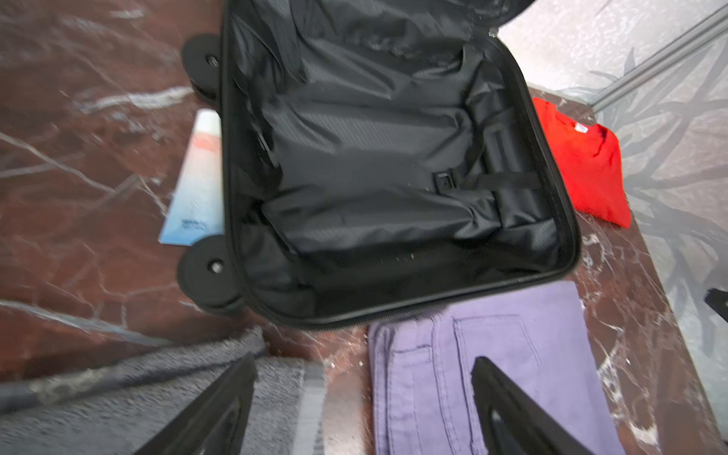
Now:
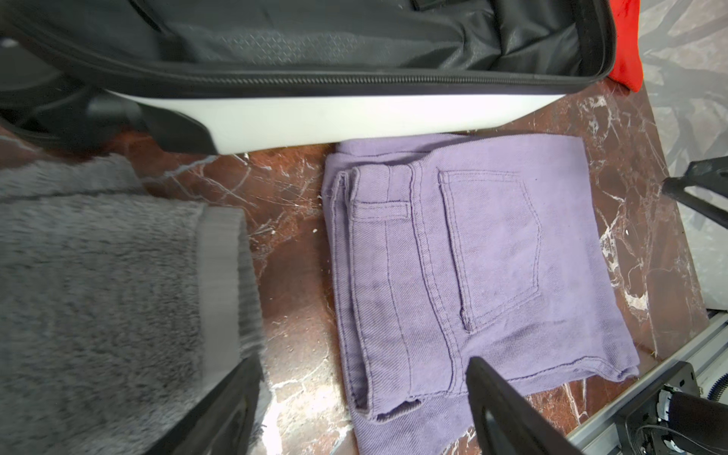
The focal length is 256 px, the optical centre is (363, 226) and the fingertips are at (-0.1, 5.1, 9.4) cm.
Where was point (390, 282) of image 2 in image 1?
[415, 414]
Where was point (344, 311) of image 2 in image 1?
[381, 437]
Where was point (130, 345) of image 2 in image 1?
out of view
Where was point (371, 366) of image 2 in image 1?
out of view
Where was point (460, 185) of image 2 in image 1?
[471, 330]
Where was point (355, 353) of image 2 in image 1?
out of view
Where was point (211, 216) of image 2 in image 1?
[309, 374]
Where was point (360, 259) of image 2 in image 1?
[395, 396]
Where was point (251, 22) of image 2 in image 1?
[333, 225]
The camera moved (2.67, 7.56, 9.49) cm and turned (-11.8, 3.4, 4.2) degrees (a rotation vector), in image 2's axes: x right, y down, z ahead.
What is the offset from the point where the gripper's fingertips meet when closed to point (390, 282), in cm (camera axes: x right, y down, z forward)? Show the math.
Same point in image 1: (415, 414)
Lens distortion: small, but non-square pixels can throw off triangulation
Depth by eye ≈ 19.0 cm
Right of the camera ≈ 2.0 cm
Down from the camera ≈ 3.9 cm
From the fingertips = (right, down, depth) - fingertips = (2.0, 3.9, 19.0) - (-0.1, 5.1, 9.4) = (2.1, -1.2, 9.6) cm
If I closed now, would that point be between the fingertips? no
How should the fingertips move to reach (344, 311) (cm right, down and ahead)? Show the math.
Same point in image 1: (381, 437)
Lens distortion: small, but non-square pixels can throw off triangulation
Depth by eye ≈ 18.0 cm
Right of the camera ≈ -1.3 cm
Down from the camera ≈ 5.6 cm
From the fingertips = (right, down, depth) - fingertips = (-1.3, 5.6, 18.0) - (-0.1, 5.1, 9.4) = (-1.2, 0.5, 8.6) cm
If I closed now, would that point be between the fingertips? no
